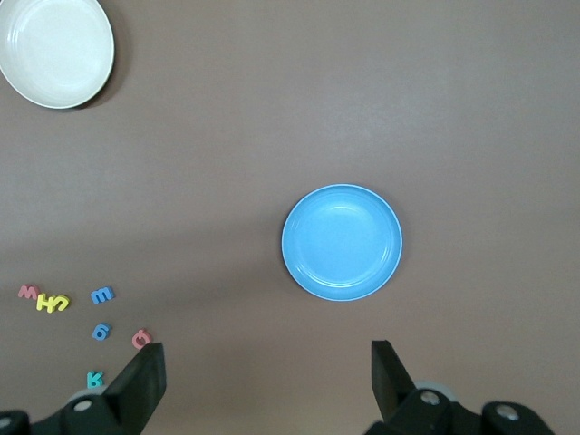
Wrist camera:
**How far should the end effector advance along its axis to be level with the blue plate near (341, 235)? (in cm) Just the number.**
43.2

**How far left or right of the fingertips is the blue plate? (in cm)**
right: 9.8

